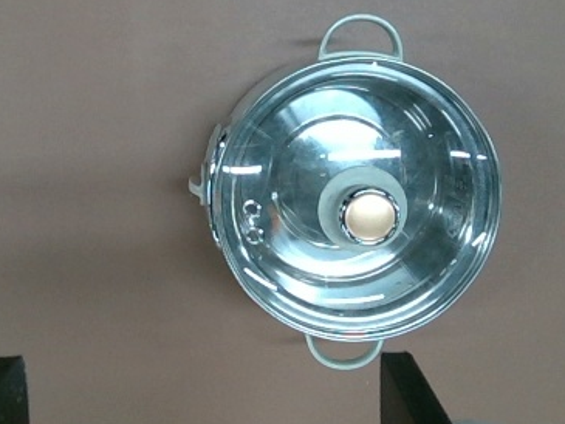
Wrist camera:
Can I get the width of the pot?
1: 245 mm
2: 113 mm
1
